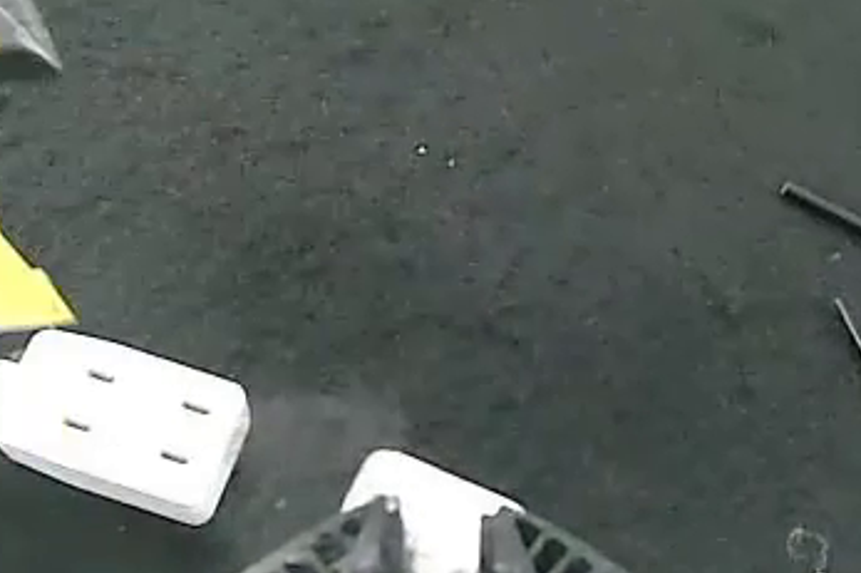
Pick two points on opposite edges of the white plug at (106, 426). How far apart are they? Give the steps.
Real size ≈ 3.2 cm
Edge pixels: (85, 490), (132, 351)
Size in pixels = √((132 - 85)² + (490 - 351)²) = 147 px
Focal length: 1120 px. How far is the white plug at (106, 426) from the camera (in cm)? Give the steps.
Depth = focal length · real size / size in pixels = 1120 · 3.2 / 147 = 24.4 cm
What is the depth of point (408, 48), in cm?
30.3
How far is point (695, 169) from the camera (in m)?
0.31
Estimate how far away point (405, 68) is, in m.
0.30
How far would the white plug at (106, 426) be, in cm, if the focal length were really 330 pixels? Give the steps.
Depth = focal length · real size / size in pixels = 330 · 3.2 / 147 = 7.2 cm
